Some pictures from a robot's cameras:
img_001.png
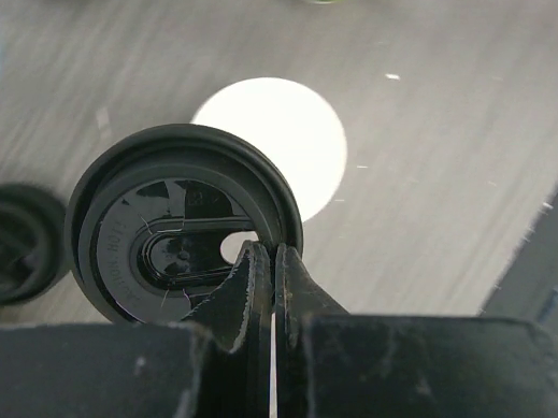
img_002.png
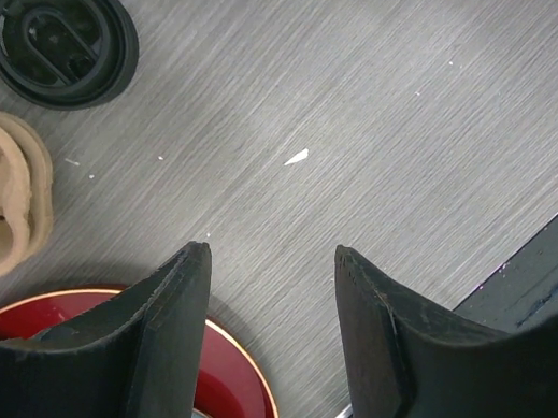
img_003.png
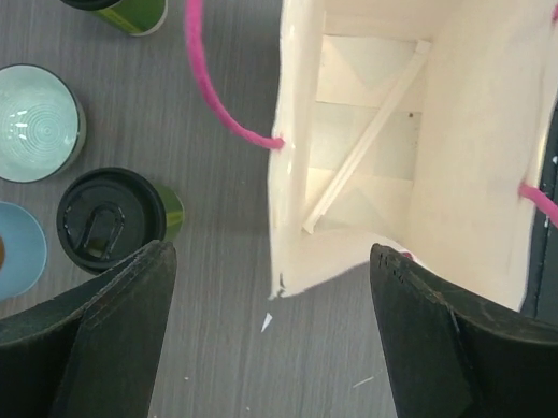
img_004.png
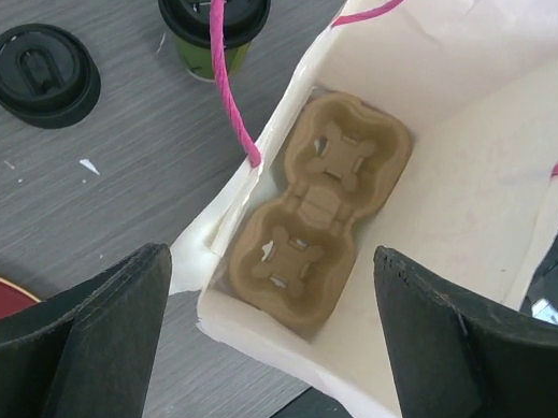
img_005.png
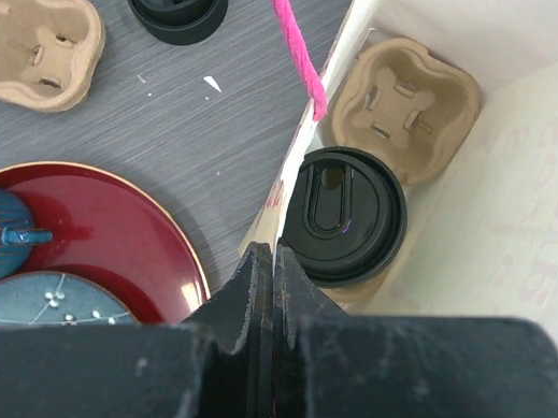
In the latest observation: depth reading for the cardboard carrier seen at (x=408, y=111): 33.4 cm
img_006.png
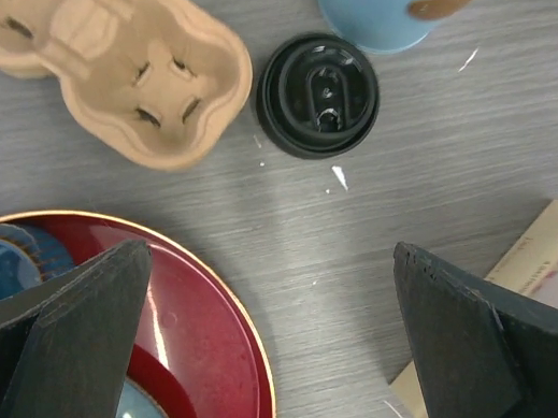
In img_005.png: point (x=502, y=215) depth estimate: 22.1 cm
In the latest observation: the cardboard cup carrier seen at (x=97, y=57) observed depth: 26.0 cm
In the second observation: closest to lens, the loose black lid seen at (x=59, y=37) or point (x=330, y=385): The loose black lid seen at (x=59, y=37)
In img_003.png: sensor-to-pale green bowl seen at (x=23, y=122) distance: 42.5 cm
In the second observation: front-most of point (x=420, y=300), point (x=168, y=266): Point (x=420, y=300)
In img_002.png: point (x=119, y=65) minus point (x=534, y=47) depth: -5.2 cm
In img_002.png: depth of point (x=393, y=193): 35.5 cm
